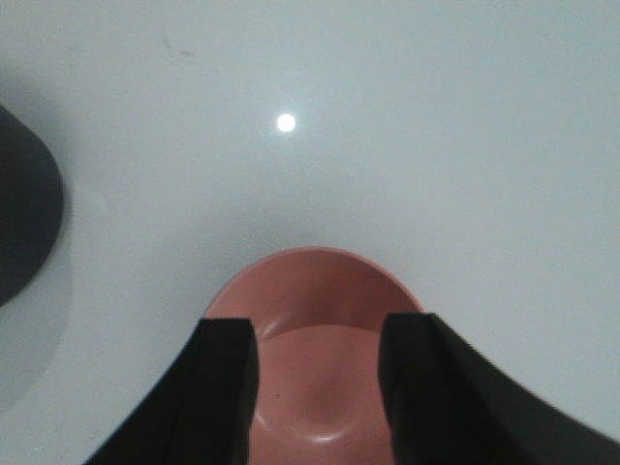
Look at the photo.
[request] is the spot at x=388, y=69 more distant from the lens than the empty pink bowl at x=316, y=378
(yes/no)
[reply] Yes
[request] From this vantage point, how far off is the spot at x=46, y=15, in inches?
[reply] 15.5 in
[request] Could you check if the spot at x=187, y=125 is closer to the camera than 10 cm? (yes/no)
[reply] No
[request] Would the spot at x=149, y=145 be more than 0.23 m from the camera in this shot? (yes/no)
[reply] Yes
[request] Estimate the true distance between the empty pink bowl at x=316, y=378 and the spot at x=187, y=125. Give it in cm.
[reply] 20.5 cm
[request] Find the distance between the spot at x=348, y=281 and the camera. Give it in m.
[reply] 0.277 m
